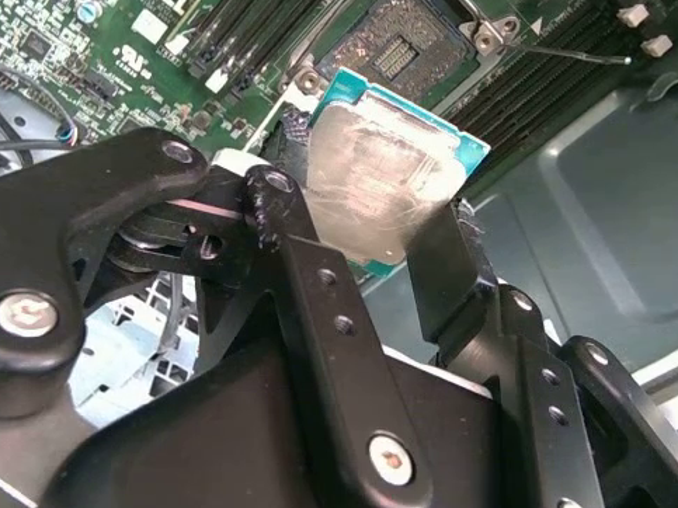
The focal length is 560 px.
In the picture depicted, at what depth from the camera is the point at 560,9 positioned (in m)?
0.25

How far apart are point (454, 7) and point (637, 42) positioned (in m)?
0.09

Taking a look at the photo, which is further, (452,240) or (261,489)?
(452,240)

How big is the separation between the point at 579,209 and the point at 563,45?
7.9cm

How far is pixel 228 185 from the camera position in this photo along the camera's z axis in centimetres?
11.6

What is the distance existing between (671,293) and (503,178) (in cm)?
12.3

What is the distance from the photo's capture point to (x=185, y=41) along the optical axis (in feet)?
0.79

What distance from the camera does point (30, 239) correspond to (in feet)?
0.23

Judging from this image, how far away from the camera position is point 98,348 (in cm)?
27.2

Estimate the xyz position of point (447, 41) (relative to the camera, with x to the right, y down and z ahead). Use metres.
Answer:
(0.051, -0.100, 0.256)

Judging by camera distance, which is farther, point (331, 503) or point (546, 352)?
point (546, 352)

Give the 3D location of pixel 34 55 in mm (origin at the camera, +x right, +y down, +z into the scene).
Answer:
(-148, -97, 262)

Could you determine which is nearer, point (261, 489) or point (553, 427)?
point (261, 489)

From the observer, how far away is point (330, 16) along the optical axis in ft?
0.82

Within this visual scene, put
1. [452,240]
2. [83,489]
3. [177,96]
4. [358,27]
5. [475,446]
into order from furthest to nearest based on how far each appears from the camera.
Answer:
1. [177,96]
2. [358,27]
3. [452,240]
4. [475,446]
5. [83,489]

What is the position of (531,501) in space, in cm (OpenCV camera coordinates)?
(2.4, 3.1, 7.1)

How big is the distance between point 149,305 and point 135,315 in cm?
1.1

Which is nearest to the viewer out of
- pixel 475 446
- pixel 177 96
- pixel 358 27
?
pixel 475 446

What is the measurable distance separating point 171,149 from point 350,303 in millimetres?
46

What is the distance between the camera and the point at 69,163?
3.43 inches

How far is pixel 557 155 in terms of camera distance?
0.938 ft

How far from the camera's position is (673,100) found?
247 millimetres

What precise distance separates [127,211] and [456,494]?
0.06 metres
